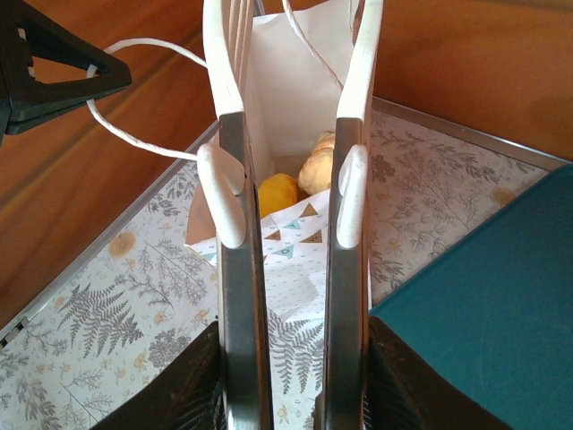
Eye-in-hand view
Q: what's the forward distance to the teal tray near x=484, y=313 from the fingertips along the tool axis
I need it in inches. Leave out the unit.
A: 8.9
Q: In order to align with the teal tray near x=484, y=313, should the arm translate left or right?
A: right
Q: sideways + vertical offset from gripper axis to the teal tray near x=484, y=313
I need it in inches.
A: right by 8.6 and down by 7.8
